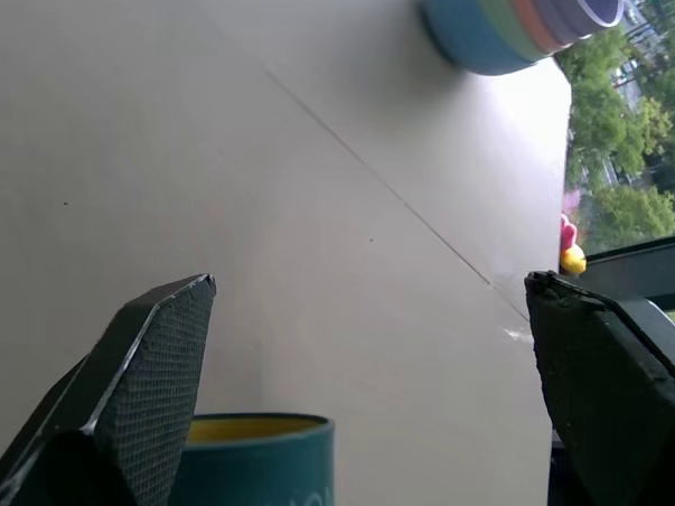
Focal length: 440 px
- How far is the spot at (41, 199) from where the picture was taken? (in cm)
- Somewhere near 15.2 centimeters.
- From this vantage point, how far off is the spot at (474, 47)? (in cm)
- It's about 37.0 centimeters away.
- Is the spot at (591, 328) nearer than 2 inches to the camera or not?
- No.
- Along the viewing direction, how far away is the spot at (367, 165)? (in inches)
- I'd say 11.4 inches.
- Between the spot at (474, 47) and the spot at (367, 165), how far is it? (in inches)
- It comes to 6.7 inches.
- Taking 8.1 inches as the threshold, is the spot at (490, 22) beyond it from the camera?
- Yes.
